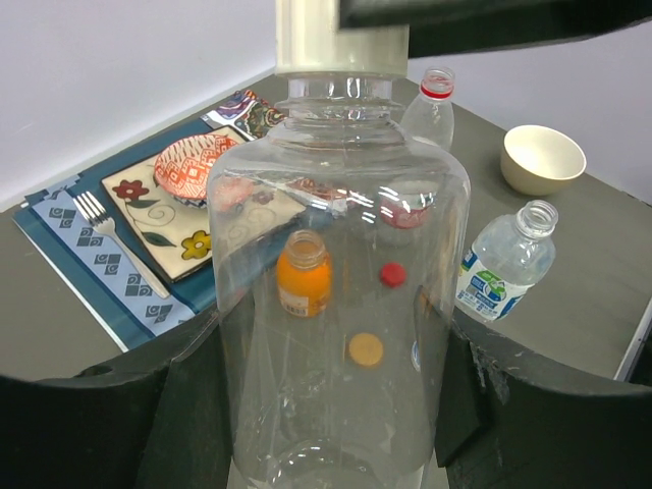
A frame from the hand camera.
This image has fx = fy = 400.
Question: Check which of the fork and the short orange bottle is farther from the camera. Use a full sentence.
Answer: When the fork and the short orange bottle are compared by camera distance, the farther is the fork.

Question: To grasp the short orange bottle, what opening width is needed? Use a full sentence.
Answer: A grasp on the short orange bottle requires a jaw opening of about 1.1 cm.

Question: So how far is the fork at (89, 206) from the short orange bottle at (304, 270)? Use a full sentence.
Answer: The short orange bottle at (304, 270) lies at a distance from the fork at (89, 206) of about 55.2 cm.

